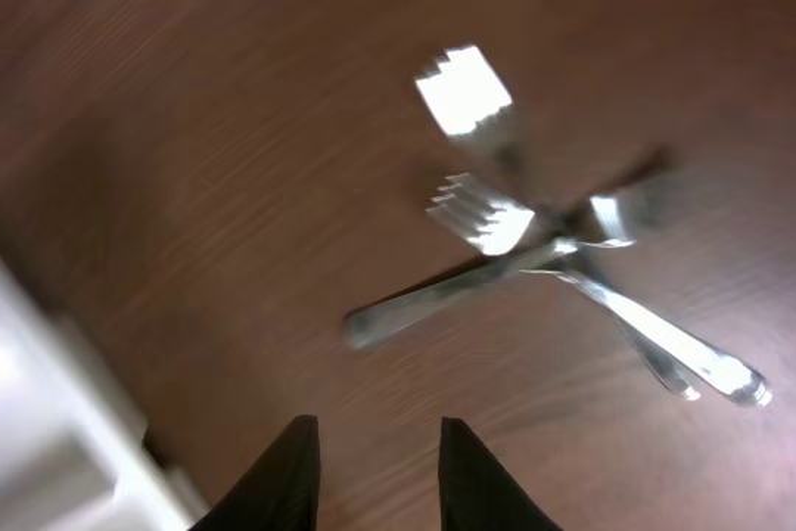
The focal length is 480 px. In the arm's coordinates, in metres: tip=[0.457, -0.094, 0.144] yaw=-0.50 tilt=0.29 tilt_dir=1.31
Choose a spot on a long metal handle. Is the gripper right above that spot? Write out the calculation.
Long metal handle: pixel (736, 381)
Where the gripper would land: (395, 288)
Error right in the image ≈ 0.173 m
Error up in the image ≈ -0.045 m
Image right, in the arm's axes = (cos(yaw), sin(yaw)) = (cos(-0.50), sin(-0.50)) = (0.878, -0.479)
Image up, in the arm's axes = (-sin(yaw), cos(yaw)) = (0.479, 0.878)
Move = error right * image right + error up * image up = 0.173 * (0.878, -0.479) + (-0.045) * (0.479, 0.878) = (0.130, -0.122) m
Goal = tip + move = (0.457, -0.094) + (0.130, -0.122) = (0.587, -0.216) m
Length of the move = sqrt(0.130^2 + (-0.122)^2) = 0.178 m
Lined up (within 0.02 m)? 0.178 >= 0.02, so no
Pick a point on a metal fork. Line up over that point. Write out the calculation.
Metal fork: pixel (476, 207)
Where the gripper would land: (395, 288)
Error right in the image ≈ 0.040 m
Error up in the image ≈ 0.041 m
Image right, in the arm's axes = (cos(yaw), sin(yaw)) = (cos(-0.50), sin(-0.50)) = (0.878, -0.479)
Image up, in the arm's axes = (-sin(yaw), cos(yaw)) = (0.479, 0.878)
Move = error right * image right + error up * image up = 0.040 * (0.878, -0.479) + 0.041 * (0.479, 0.878) = (0.055, 0.017) m
Goal = tip + move = (0.457, -0.094) + (0.055, 0.017) = (0.512, -0.077) m
Length of the move = sqrt(0.055^2 + 0.017^2) = 0.058 m
Already lined up (within 0.02 m)? 0.058 >= 0.02, so no
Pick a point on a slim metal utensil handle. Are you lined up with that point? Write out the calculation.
Slim metal utensil handle: pixel (388, 316)
Where the gripper would land: (395, 288)
Error right in the image ≈ -0.004 m
Error up in the image ≈ -0.014 m
Image right, in the arm's axes = (cos(yaw), sin(yaw)) = (cos(-0.50), sin(-0.50)) = (0.878, -0.479)
Image up, in the arm's axes = (-sin(yaw), cos(yaw)) = (0.479, 0.878)
Move = error right * image right + error up * image up = -0.004 * (0.878, -0.479) + (-0.014) * (0.479, 0.878) = (-0.010, -0.010) m
Goal = tip + move = (0.457, -0.094) + (-0.010, -0.010) = (0.447, -0.104) m
Length of the move = sqrt((-0.010)^2 + (-0.010)^2) = 0.014 m
Lined up (within 0.02 m)? 0.014 < 0.02, so yes
